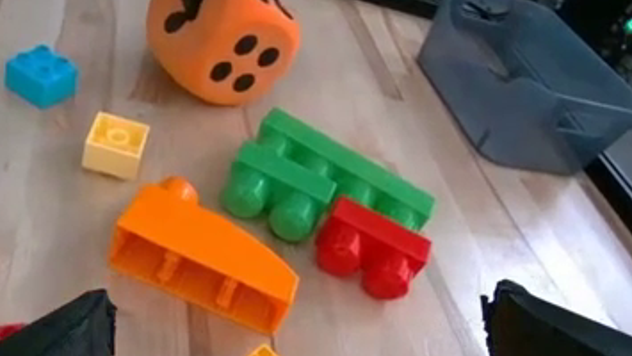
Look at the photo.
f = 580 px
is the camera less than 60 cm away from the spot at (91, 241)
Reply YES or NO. YES
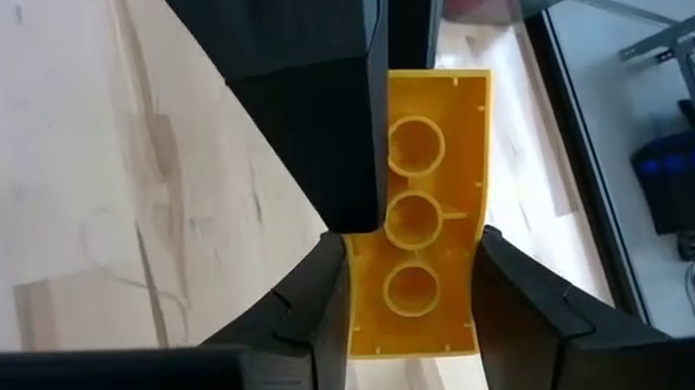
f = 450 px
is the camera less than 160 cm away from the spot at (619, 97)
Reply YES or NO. NO
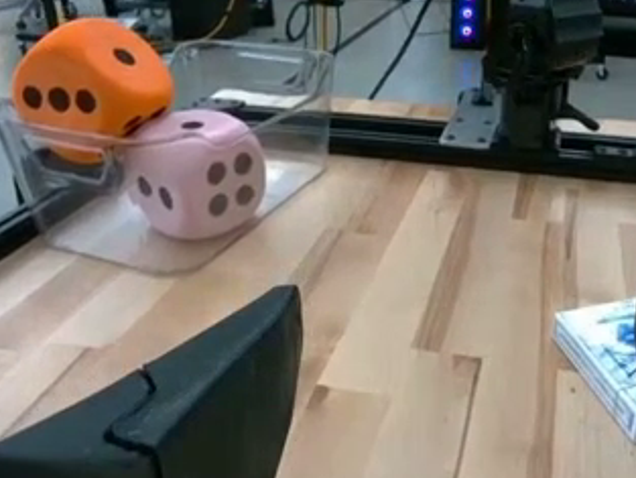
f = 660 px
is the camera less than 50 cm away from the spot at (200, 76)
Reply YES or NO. NO
